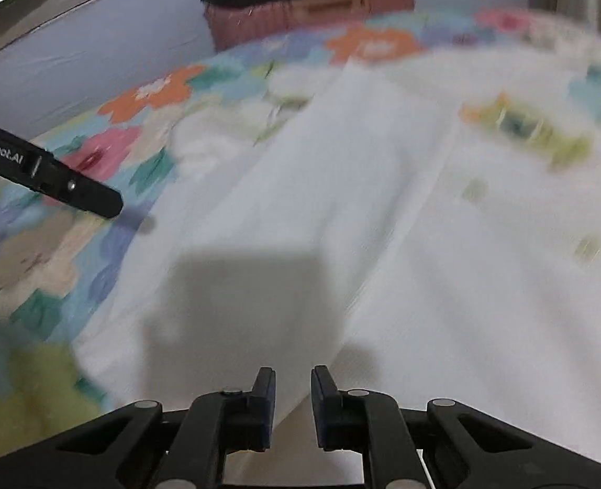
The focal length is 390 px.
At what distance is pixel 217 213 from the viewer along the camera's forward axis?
1.079 ft

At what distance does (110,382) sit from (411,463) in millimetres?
240

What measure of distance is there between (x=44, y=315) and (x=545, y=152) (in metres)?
0.50

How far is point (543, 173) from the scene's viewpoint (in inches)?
11.99

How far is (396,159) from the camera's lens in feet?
1.10

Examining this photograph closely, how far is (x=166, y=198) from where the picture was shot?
1.177ft

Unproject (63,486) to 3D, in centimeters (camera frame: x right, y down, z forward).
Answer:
(-4.0, 3.9, 4.7)

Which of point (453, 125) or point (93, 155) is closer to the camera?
point (453, 125)

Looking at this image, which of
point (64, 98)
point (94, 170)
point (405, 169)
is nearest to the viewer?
point (405, 169)

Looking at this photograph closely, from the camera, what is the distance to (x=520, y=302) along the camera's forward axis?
221 millimetres

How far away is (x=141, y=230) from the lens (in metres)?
0.33

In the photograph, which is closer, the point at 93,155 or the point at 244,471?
the point at 244,471

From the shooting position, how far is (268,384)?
10.8cm

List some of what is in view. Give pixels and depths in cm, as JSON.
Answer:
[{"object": "pink box", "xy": [314, 9], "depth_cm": 68.6}, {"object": "shirt", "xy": [451, 250], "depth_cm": 25.9}]

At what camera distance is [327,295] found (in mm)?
254

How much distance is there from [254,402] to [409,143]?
12.14 inches

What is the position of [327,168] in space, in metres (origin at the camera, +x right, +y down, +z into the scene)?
(0.023, -0.066, 0.339)
